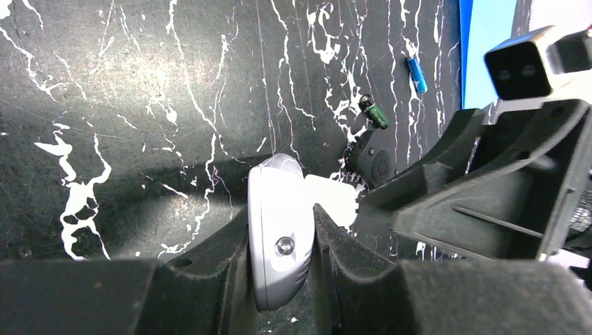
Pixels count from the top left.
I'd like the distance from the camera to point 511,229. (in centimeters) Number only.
17.0
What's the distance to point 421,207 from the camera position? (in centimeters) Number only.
16.2
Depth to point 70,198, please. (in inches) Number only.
5.9
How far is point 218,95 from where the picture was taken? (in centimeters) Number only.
19.1
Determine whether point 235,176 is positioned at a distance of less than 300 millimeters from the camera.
yes
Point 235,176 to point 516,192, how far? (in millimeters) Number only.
171
